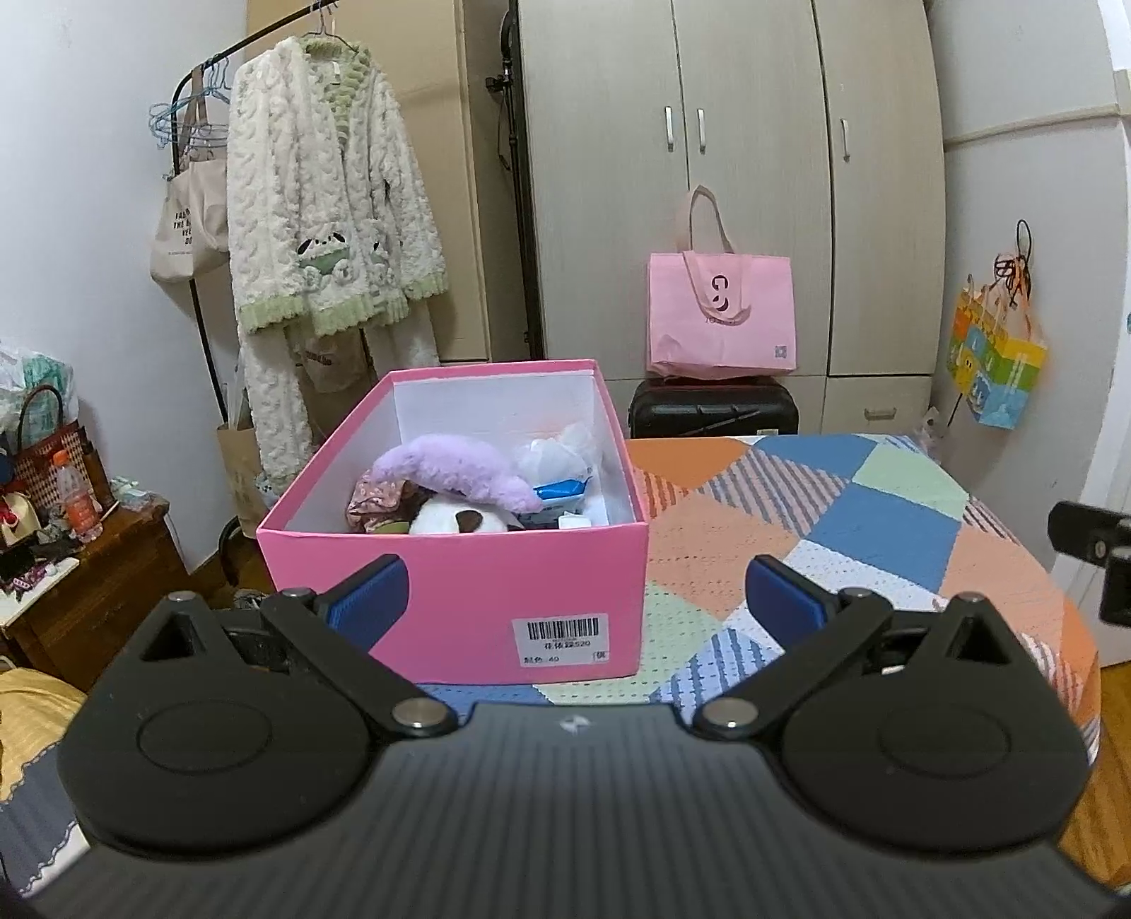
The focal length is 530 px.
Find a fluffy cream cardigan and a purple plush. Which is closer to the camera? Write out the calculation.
Fluffy cream cardigan: at (331, 227), depth: about 87.6 cm
Purple plush: at (469, 467), depth: about 31.3 cm
Comparison: 31.3 < 87.6
Answer: purple plush
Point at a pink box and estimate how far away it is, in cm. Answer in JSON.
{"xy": [473, 588], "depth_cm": 24.6}
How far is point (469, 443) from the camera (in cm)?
32.3
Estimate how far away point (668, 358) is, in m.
1.06
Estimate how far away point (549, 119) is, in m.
1.01
